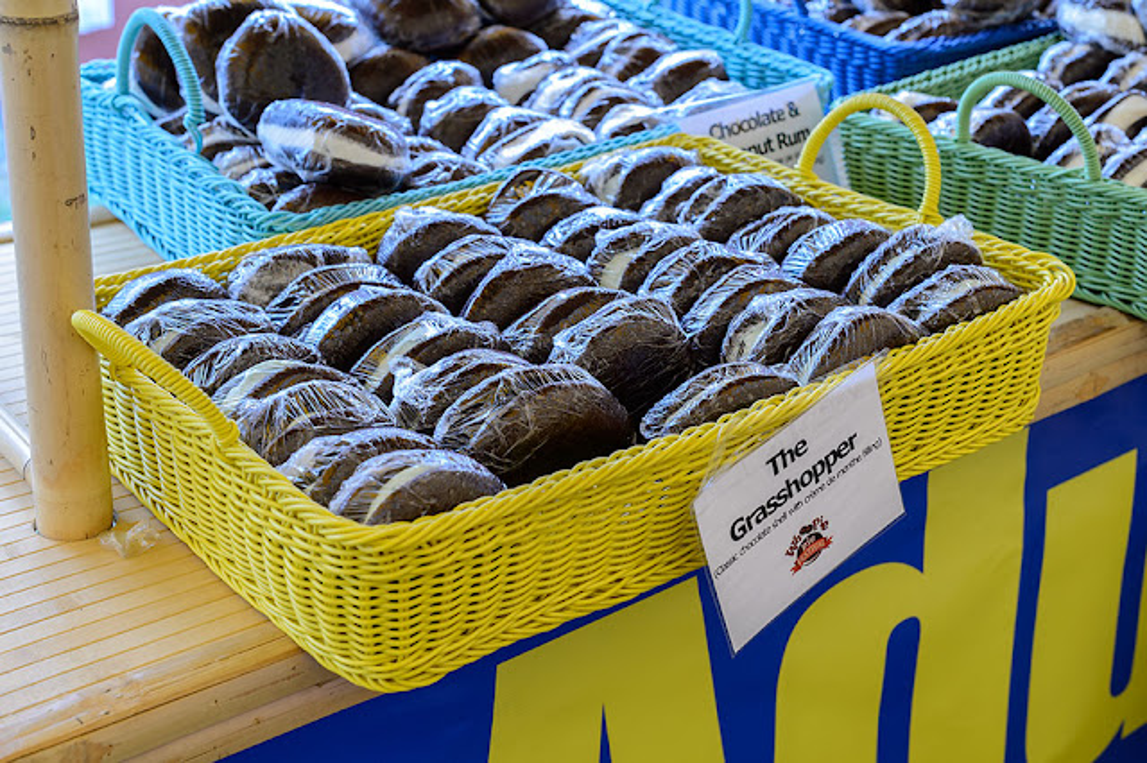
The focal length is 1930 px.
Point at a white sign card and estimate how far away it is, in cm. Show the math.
Location: (798, 507)
Opposite edges: (719, 608), (877, 389)
Size in pixels = sqrt((877 - 719)^2 + (608 - 389)^2) = 270 px
True size ≈ 15.1 cm
Distance = focal length * true size / size in pixels = 1930 * 15.1 / 270 = 107.9 cm
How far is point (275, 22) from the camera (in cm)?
151.5
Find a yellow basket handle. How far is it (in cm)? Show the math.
Location: (151, 369)
Opposite edges: (74, 312), (237, 434)
Size in pixels = sqrt((237 - 74)^2 + (434 - 312)^2) = 204 px
True size ≈ 10.5 cm
Distance = focal length * true size / size in pixels = 1930 * 10.5 / 204 = 99.3 cm
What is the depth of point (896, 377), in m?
1.124
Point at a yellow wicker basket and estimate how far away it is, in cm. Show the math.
Location: (547, 520)
Opposite edges: (189, 541), (1042, 355)
Size in pixels = sqrt((1042 - 189)^2 + (541 - 355)^2) = 873 px
True size ≈ 45.8 cm
Distance = focal length * true size / size in pixels = 1930 * 45.8 / 873 = 101.3 cm
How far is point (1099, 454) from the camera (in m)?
1.416
